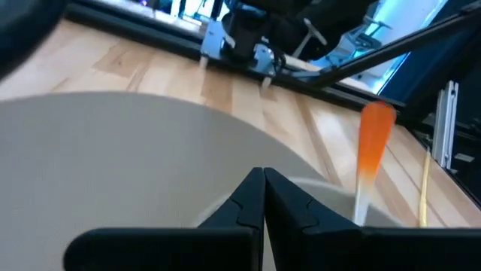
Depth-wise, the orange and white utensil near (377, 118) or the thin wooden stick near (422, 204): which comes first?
The orange and white utensil
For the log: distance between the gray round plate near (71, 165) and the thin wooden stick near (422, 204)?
Roughly 38.2 cm
